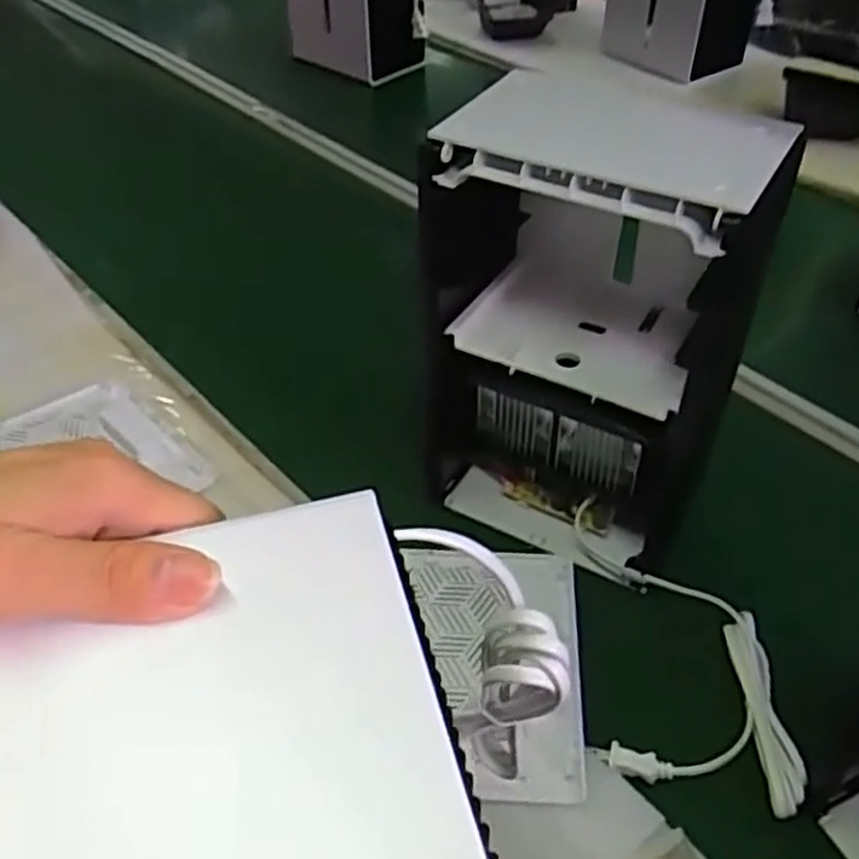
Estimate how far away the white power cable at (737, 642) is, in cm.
63.2
